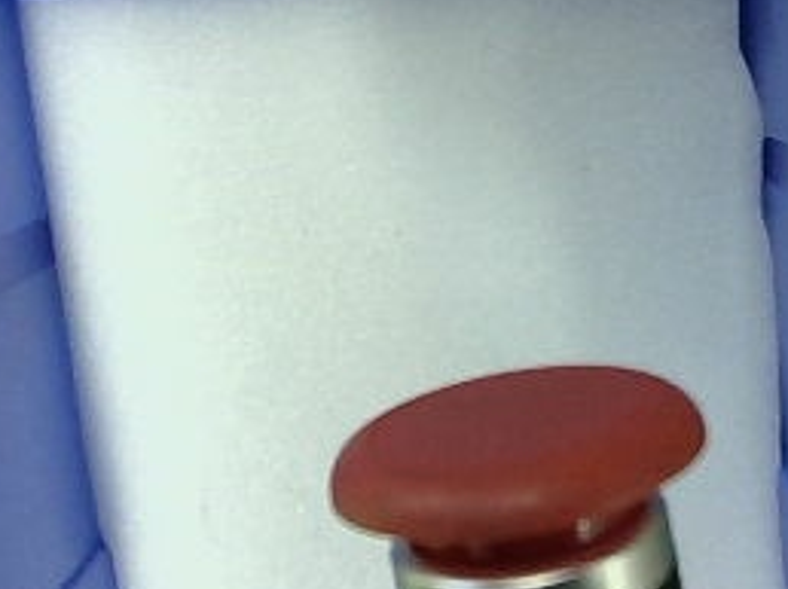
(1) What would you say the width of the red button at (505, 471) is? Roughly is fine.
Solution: 4 cm
